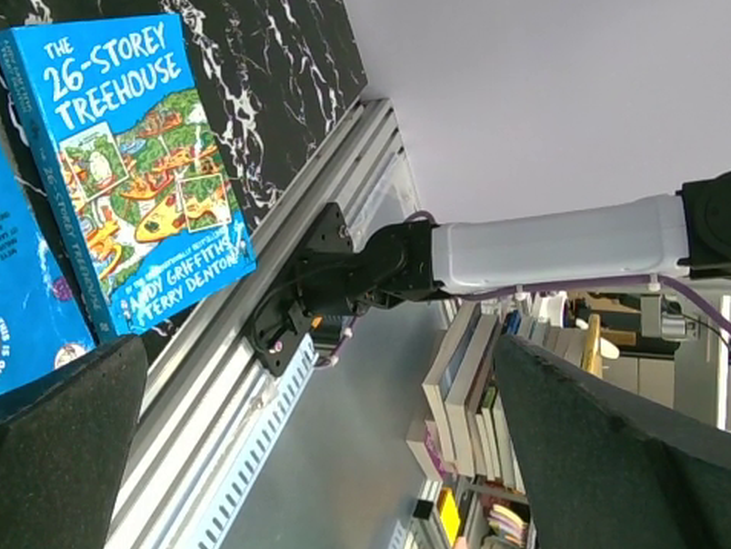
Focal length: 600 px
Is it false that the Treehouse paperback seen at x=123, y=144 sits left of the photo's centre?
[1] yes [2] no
[2]
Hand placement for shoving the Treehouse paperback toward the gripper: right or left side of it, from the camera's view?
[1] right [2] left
[2]
